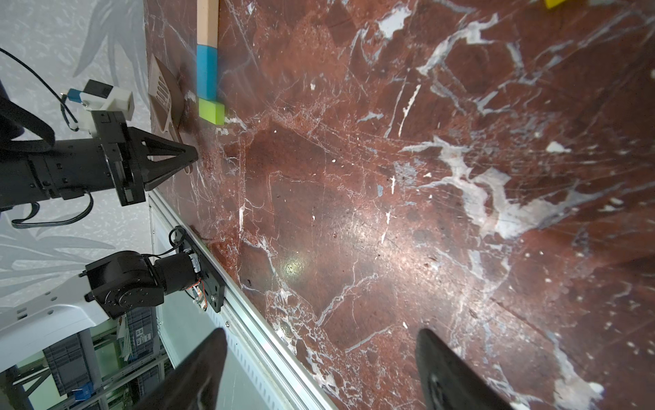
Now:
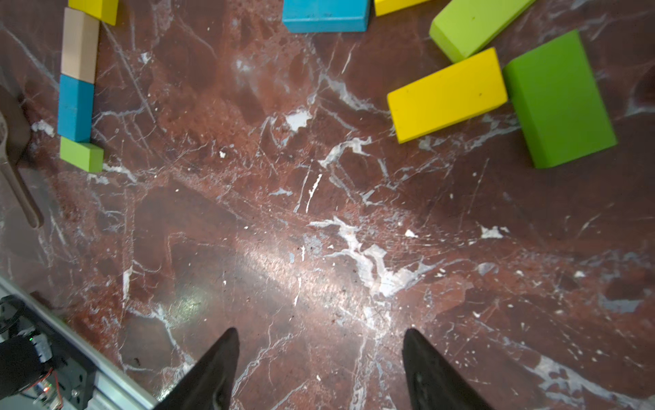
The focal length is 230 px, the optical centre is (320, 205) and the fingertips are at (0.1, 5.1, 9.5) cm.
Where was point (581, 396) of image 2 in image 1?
out of view
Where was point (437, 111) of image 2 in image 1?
out of view
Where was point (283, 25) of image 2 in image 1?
out of view
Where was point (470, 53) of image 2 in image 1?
out of view
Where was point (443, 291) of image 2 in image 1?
[615, 234]
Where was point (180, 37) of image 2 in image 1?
out of view
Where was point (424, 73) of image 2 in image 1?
out of view
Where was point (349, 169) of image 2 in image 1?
[460, 70]
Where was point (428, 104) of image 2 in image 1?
out of view
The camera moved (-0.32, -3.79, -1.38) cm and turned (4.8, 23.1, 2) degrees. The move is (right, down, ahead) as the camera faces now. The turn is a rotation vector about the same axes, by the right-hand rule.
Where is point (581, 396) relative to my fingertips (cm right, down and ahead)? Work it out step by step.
In image 1: out of view, so can't triangulate
Depth ≈ 14.7 cm
Right of the camera ≈ 16.7 cm
Down from the camera ≈ 11.4 cm
Offset = (right, down, depth) - fingertips = (16.7, 11.4, 14.7) - (0.1, 5.1, 9.5) = (16.6, 6.3, 5.2) cm
Would the fingertips close on that exact spot? no
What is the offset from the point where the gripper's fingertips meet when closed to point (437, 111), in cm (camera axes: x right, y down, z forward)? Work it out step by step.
In image 1: out of view, so can't triangulate
Depth ≈ 14.2 cm
Right of the camera ≈ 7.2 cm
Down from the camera ≈ -5.4 cm
Offset = (right, down, depth) - fingertips = (7.2, -5.4, 14.2) - (0.1, 5.1, 9.5) = (7.1, -10.5, 4.7) cm
Would the fingertips close on that exact spot? no
